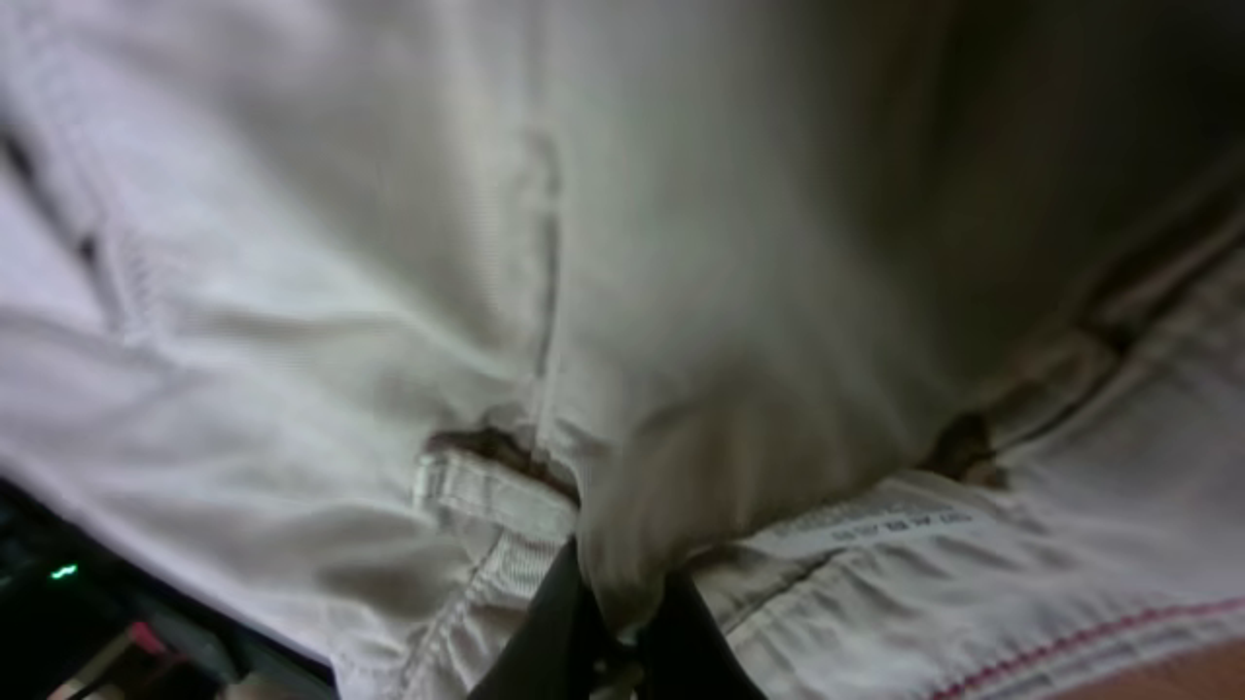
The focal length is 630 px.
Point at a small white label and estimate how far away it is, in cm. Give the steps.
Pixel: (919, 506)
Edges: (765, 529), (976, 494)
Size in pixels = √((976 - 765)² + (529 - 494)²) = 214 px
Real size ≈ 4.3 cm
Distance from the camera = focal length × real size / size in pixels = 630 × 4.3 / 214 = 12.7 cm
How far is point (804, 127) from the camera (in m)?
0.10
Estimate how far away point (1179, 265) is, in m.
0.09
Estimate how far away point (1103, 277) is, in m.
0.10
